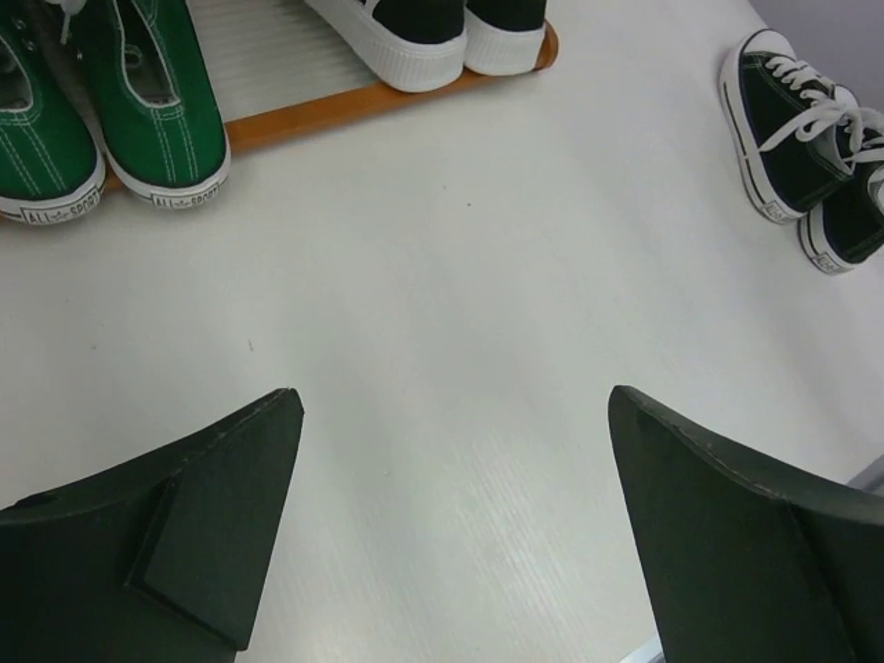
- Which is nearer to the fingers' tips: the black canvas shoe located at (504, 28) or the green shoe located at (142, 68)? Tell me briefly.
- That would be the green shoe.
